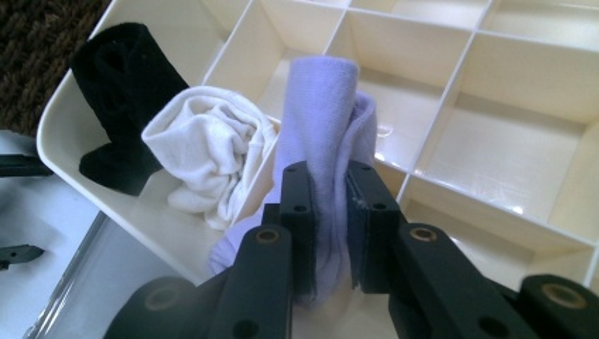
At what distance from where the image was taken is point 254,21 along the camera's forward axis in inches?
6.89

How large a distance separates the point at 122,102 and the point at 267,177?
8.2 centimetres

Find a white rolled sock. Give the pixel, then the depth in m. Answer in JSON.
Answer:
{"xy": [209, 151], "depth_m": 0.147}

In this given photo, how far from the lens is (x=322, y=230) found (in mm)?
93

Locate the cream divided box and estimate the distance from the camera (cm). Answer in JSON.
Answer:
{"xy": [488, 141], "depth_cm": 15.1}

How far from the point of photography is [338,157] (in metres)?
0.094

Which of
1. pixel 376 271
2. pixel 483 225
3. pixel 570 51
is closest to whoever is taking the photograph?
pixel 376 271

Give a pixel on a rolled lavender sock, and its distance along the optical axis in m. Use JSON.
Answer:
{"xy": [321, 133], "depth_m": 0.092}

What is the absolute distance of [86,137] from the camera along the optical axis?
0.173 meters

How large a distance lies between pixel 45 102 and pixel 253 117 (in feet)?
0.576

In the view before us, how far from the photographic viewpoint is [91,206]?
236mm

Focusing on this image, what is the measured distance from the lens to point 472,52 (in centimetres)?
13.0

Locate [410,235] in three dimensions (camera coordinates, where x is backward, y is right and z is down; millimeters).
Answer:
(-68, 25, 15)

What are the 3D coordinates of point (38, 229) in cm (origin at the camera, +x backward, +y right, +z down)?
(-25.0, -21.3, 5.0)

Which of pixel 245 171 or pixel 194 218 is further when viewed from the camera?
pixel 194 218

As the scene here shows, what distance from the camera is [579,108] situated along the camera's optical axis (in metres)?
0.131

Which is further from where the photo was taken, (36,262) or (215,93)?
(36,262)

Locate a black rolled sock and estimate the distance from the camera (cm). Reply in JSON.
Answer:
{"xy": [120, 91], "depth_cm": 15.0}

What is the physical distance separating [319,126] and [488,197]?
102mm

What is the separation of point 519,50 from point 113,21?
196mm

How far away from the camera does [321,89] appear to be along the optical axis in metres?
0.092
